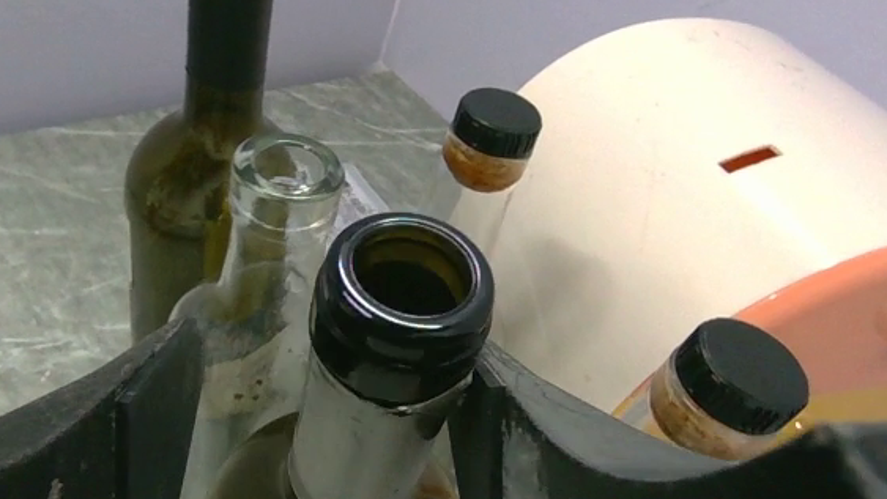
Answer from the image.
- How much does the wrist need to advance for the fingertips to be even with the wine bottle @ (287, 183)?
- 0.047 m
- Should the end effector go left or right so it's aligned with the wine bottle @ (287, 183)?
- left
